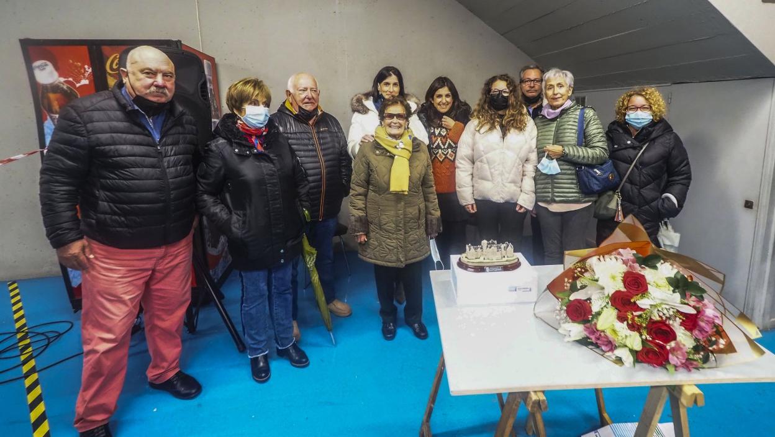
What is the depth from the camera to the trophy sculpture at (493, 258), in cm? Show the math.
Edges: (456, 263), (520, 260)
True size across the view ≈ 24.7 cm
Size in the image = √((520 − 456)² + (263 − 260)²) = 64 px
Focal length ≈ 420 px
Distance from the camera = focal length × true size ÷ size in the image = 420 × 24.7 ÷ 64 = 162.1 cm
